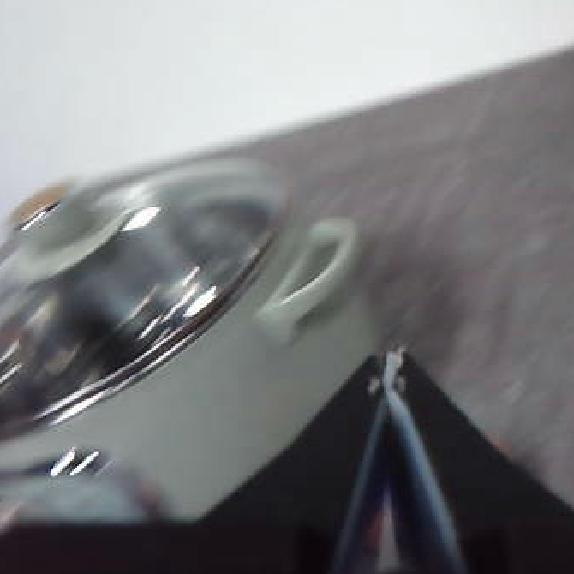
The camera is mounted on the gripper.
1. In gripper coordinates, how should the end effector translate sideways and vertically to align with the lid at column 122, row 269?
left by 15.1 cm / down by 11.0 cm
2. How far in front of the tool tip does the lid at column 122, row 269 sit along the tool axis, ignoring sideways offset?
28.6 cm
